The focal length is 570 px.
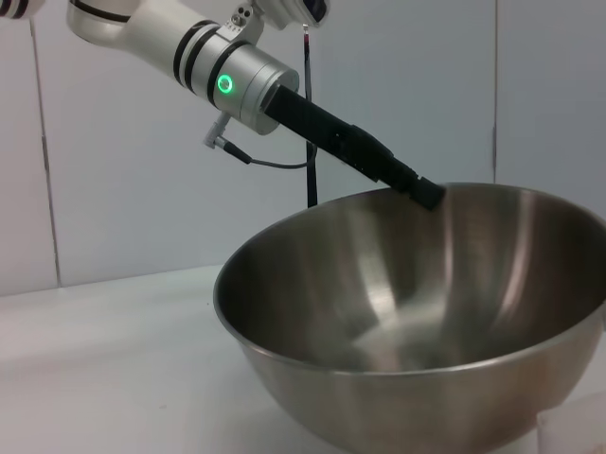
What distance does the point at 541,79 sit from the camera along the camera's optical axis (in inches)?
23.62

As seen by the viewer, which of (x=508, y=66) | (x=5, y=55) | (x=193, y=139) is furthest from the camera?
(x=193, y=139)

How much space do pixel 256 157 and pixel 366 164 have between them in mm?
533

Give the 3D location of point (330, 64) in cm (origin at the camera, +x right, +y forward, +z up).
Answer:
(3.5, 92.8, 26.5)

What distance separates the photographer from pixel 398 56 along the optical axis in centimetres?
78.8

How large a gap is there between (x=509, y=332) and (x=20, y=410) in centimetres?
37.9

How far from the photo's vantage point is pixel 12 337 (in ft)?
2.061

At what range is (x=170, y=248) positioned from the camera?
89.8 cm

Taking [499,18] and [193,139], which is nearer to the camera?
[499,18]

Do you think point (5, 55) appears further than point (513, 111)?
Yes

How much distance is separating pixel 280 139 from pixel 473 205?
576 millimetres

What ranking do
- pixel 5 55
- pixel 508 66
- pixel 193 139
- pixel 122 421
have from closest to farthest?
pixel 122 421, pixel 508 66, pixel 5 55, pixel 193 139

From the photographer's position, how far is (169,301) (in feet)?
2.447

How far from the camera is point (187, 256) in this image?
0.914m

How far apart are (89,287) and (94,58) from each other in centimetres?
32.1

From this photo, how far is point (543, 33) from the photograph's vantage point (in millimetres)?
592

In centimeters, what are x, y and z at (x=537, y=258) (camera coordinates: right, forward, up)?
(15.5, 39.4, -2.1)

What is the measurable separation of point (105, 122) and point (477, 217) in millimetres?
586

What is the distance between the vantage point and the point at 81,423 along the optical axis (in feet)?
1.433

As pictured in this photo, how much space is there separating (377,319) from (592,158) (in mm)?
282

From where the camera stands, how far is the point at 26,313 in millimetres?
710

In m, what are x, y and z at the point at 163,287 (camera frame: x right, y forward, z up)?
(-0.207, 0.817, -0.084)
